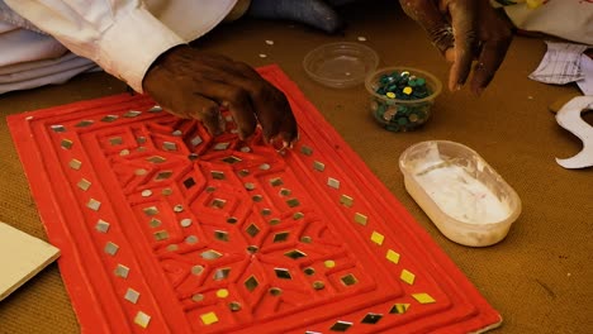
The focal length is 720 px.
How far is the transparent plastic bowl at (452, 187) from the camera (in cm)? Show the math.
Edge pixels: (409, 146), (503, 239)
True size ≈ 15.7 cm
Size in the image = √((503 - 409)² + (239 - 146)²) = 132 px
Depth = focal length × true size / size in the image = 720 × 15.7 / 132 = 85.6 cm
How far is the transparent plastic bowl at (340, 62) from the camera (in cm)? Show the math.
Edge pixels: (302, 65), (379, 65)
True size ≈ 12.3 cm
Size in the image = 379 - 302 = 77 px
Depth = focal length × true size / size in the image = 720 × 12.3 / 77 = 115.0 cm
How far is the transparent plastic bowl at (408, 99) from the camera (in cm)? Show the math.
Edge pixels: (364, 86), (442, 86)
True size ≈ 10.6 cm
Size in the image = 442 - 364 = 78 px
Depth = focal length × true size / size in the image = 720 × 10.6 / 78 = 97.8 cm
